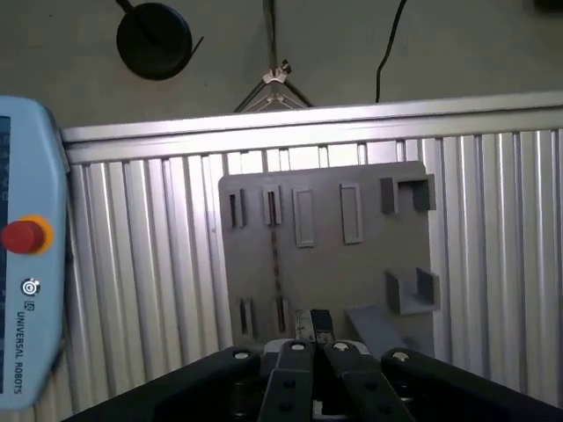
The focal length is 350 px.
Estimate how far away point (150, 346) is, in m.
0.358
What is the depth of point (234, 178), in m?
0.342
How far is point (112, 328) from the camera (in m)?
0.356
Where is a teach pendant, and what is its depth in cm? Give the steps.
Position in the image: (25, 263)
Endpoints: (34, 101), (34, 402)
Span in pixels = 402 - 101 = 301 px
True span ≈ 28.3 cm
Depth = focal length · true span / span in pixels = 350 · 28.3 / 301 = 32.9 cm
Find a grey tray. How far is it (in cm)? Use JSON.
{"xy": [369, 256], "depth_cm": 34.9}
